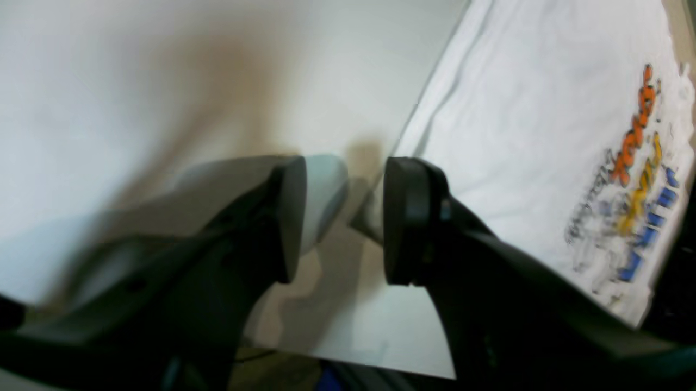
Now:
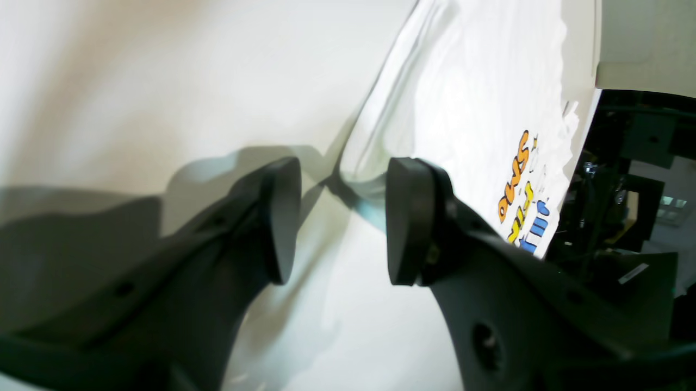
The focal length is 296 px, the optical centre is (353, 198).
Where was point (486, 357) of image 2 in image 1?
on the gripper
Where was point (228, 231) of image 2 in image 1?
on the gripper
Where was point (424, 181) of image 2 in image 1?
on the gripper
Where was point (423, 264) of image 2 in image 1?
on the gripper
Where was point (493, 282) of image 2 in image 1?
on the gripper
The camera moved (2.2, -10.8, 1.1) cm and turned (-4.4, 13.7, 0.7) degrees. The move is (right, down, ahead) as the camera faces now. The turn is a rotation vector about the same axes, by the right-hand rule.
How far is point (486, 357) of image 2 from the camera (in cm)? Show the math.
In image 1: it moves with the camera, so can't triangulate
Depth by eye ≈ 7.2 cm
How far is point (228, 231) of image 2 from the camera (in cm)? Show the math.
In image 1: it moves with the camera, so can't triangulate
Depth by eye ≈ 7.8 cm
